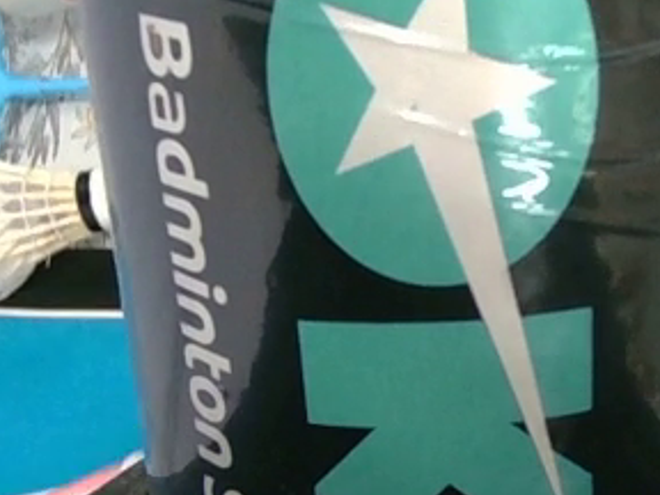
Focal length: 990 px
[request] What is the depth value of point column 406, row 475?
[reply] 7.8 cm
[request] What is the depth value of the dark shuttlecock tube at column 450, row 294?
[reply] 7.4 cm
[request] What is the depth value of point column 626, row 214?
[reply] 7.3 cm
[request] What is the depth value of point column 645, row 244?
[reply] 7.5 cm
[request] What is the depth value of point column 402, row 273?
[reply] 7.4 cm
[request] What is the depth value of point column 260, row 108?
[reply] 7.4 cm
